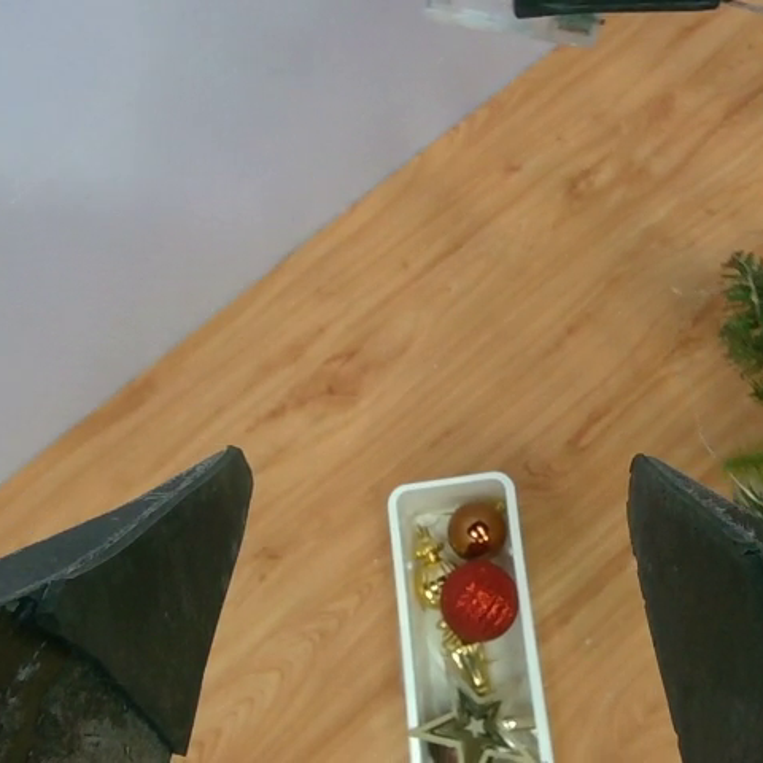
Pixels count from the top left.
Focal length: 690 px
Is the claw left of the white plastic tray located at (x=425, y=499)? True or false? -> false
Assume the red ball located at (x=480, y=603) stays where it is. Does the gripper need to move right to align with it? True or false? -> true
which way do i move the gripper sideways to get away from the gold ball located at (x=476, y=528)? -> left
